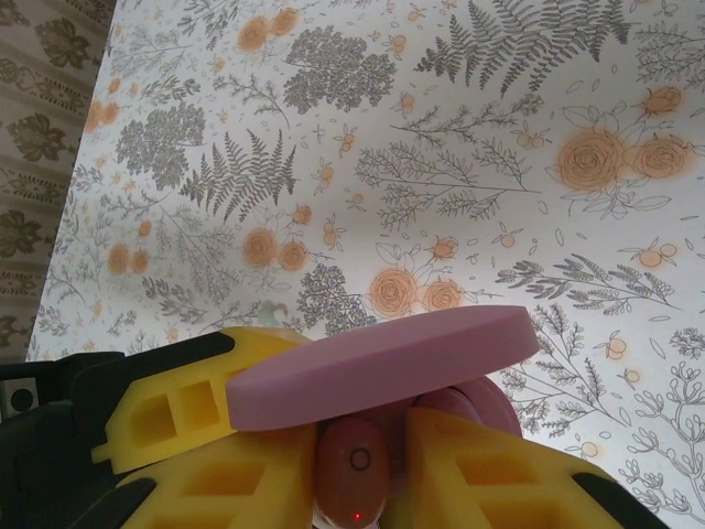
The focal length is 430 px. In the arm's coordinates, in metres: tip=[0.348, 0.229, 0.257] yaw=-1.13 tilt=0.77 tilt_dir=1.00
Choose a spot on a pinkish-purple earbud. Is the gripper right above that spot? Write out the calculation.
Pinkish-purple earbud: at (353, 474)
Going straight down, the gripper lands at: (361, 428)
Error right in the picture ≈ 0.004 m
Error up in the picture ≈ -0.006 m
Picture right, in the arm's axes = (cos(yaw), sin(yaw)) = (cos(-1.13), sin(-1.13)) = (0.427, -0.904)
Picture up, in the arm's axes = (-sin(yaw), cos(yaw)) = (0.904, 0.427)
Move = error right × picture right + error up × picture up = 0.004 × (0.427, -0.904) + (-0.006) × (0.904, 0.427) = (-0.004, -0.006) m
Goal = tip + move = (0.348, 0.229) + (-0.004, -0.006) = (0.344, 0.223) m
Distance to move = √((-0.004)² + (-0.006)²) = 0.007 m
Lined up (within 0.02 m)? 0.007 < 0.02, so yes
